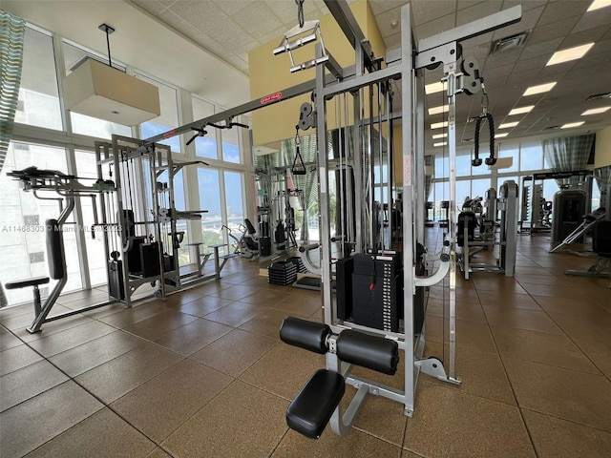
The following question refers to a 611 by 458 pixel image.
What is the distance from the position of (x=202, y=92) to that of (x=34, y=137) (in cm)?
341

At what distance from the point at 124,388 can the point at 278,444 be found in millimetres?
1312

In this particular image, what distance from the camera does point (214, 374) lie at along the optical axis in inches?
80.0

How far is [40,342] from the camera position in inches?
105

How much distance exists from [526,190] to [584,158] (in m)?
2.76

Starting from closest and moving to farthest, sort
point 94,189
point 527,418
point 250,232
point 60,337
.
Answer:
point 527,418
point 60,337
point 94,189
point 250,232

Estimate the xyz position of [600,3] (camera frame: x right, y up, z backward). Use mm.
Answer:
(3880, 2974, -3357)

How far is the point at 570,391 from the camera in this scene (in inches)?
66.1

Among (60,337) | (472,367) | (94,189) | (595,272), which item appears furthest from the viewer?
(595,272)

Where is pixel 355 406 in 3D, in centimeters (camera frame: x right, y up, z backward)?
(31, -109, -156)

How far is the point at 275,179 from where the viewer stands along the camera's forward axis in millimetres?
7078

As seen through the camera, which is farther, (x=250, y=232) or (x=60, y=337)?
(x=250, y=232)

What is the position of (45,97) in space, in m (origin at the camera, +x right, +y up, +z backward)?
(-4.12, 2.08, -4.04)

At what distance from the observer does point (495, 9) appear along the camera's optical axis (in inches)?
138

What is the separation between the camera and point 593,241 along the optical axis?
384 cm

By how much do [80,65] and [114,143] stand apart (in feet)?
3.83

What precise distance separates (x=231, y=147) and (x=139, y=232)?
384 cm

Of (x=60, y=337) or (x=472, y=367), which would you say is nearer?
(x=472, y=367)

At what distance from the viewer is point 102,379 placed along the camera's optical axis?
6.70 ft

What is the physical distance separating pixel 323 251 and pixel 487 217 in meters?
7.49

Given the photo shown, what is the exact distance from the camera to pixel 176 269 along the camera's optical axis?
4.21 m

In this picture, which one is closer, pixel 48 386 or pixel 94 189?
pixel 48 386

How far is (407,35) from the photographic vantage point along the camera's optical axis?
4.48ft
